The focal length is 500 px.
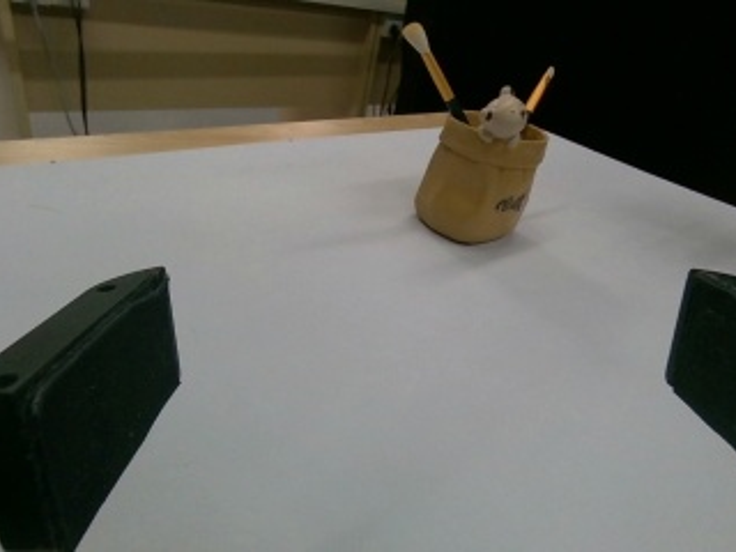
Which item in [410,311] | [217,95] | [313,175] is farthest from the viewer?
[217,95]

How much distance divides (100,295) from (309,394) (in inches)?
5.64

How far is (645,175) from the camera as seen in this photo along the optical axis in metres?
0.590

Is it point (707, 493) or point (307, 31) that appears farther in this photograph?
point (307, 31)

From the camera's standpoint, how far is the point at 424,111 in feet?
5.391

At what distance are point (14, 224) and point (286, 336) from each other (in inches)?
6.70

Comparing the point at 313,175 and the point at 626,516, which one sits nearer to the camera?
the point at 626,516

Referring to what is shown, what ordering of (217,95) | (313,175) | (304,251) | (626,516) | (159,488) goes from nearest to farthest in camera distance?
(159,488)
(626,516)
(304,251)
(313,175)
(217,95)

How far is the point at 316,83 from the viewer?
185.2cm

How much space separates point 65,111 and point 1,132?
0.415 metres

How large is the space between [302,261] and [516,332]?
5.12 inches

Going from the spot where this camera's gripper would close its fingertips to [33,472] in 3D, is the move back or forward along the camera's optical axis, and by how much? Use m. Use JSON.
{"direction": "back", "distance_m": 0.056}

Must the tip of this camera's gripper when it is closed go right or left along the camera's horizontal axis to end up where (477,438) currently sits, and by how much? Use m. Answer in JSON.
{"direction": "right", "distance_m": 0.035}

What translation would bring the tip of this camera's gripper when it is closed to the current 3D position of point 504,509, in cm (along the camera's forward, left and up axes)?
(7.1, -4.0, -8.4)

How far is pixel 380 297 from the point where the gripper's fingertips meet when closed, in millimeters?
170

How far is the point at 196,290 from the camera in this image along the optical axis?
0.839 feet

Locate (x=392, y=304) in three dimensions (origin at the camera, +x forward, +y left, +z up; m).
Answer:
(0.278, -0.013, -0.016)

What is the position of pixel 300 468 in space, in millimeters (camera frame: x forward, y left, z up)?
(181, 25, -70)

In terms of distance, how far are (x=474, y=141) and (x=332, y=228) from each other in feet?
0.362

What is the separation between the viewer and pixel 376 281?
0.295 metres

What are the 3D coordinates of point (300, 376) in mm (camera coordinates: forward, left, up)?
(220, 30, -44)

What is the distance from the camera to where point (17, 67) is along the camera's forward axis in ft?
4.112

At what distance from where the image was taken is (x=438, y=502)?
180 millimetres

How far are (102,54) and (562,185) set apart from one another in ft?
4.450

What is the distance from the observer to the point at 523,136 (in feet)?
1.222

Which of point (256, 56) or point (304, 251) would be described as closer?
point (304, 251)

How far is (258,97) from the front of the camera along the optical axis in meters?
1.734
